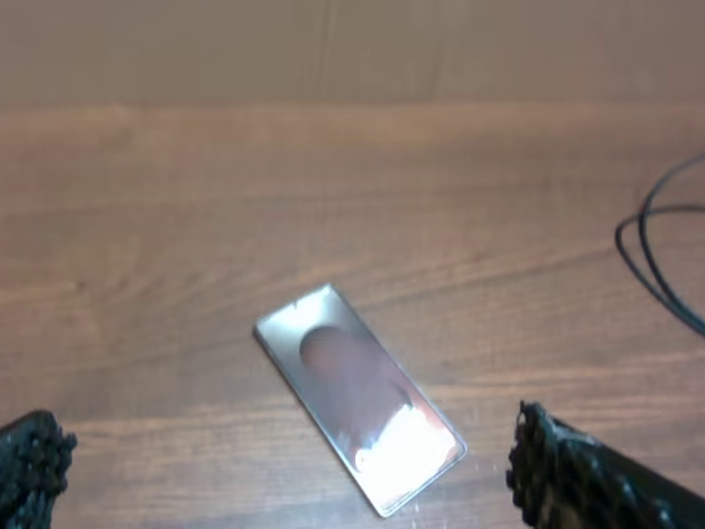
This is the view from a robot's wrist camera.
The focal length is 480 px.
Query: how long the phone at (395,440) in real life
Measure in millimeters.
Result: In the real world, the longest dimension of the phone at (395,440) is about 162 millimeters.
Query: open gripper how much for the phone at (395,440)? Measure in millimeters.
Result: Measured across, the phone at (395,440) comes to 79 millimeters.
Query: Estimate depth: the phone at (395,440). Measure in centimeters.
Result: Looking through the camera, the phone at (395,440) is about 32.8 centimeters away.
